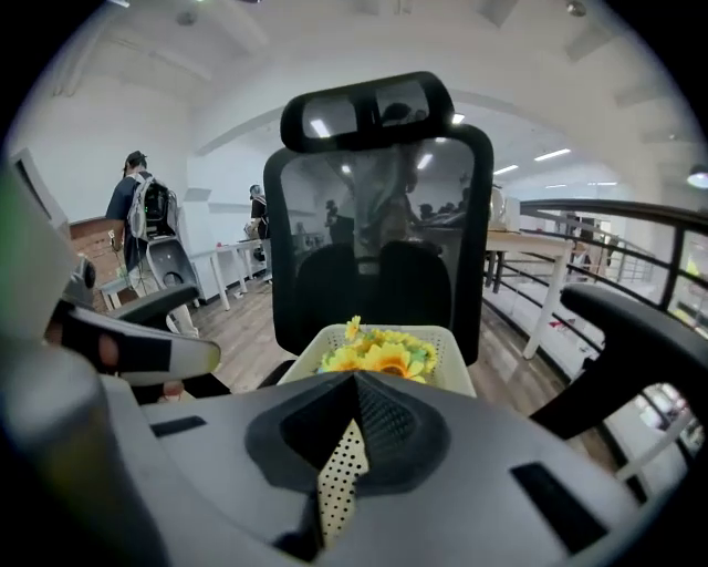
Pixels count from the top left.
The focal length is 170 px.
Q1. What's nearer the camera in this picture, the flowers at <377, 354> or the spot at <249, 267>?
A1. the flowers at <377, 354>

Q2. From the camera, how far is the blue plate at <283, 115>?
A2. not visible

